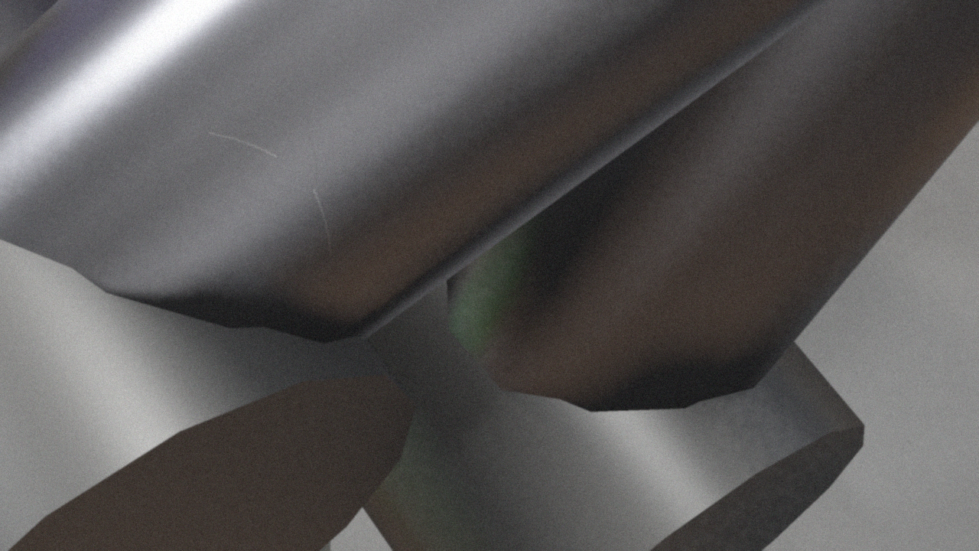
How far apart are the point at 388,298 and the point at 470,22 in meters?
0.052

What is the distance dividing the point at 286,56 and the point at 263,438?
6.1 cm

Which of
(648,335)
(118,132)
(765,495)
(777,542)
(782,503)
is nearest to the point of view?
(118,132)

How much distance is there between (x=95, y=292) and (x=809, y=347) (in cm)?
32.7

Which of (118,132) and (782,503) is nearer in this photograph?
(118,132)

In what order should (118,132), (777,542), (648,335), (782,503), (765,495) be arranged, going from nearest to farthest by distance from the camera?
(118,132) < (648,335) < (765,495) < (782,503) < (777,542)

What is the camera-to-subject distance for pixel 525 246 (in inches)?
11.99

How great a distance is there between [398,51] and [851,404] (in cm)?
33.1

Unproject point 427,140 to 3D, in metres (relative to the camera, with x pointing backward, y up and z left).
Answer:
(-0.231, 0.018, 0.008)

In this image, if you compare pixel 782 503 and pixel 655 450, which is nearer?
pixel 655 450

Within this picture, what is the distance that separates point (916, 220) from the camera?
54.8 centimetres

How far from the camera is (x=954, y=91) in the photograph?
259mm

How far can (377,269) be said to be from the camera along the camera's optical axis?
0.814ft

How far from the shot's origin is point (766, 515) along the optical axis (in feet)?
1.169

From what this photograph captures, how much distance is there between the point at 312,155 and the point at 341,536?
256 millimetres

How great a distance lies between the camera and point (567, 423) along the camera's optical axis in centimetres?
31.6

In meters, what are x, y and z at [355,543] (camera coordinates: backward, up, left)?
(-0.471, -0.075, 0.037)

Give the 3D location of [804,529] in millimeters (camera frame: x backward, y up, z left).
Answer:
(-506, -76, -94)

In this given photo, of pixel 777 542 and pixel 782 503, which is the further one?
pixel 777 542

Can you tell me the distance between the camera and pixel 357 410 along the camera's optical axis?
27.0cm

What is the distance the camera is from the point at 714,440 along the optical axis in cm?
31.4

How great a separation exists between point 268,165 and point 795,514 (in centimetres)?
19.0

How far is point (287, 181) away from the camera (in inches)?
9.23
